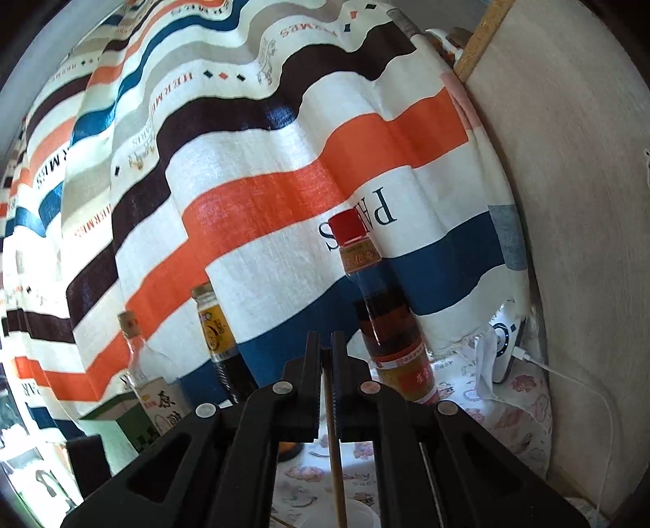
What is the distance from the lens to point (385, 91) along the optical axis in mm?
224

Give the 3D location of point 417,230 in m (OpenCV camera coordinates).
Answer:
(0.085, -0.040, 0.216)

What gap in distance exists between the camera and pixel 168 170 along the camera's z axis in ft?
0.706

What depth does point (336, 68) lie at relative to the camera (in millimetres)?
204

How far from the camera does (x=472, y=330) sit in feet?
0.741

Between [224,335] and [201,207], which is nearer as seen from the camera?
[201,207]

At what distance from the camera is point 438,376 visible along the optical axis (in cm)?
30.3

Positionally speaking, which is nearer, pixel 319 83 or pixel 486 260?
pixel 319 83

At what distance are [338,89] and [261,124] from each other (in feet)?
0.359

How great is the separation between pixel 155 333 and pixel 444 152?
426mm

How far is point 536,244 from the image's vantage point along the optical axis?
0.176m

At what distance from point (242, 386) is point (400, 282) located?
20.7 centimetres

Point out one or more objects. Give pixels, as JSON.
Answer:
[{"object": "chopstick", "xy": [335, 447]}]

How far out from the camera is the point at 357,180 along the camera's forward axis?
0.763 feet

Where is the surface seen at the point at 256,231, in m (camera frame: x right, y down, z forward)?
(-0.064, -0.039, 0.224)

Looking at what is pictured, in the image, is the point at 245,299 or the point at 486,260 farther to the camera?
the point at 486,260

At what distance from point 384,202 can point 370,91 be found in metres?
0.138

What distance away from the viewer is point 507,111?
138 millimetres
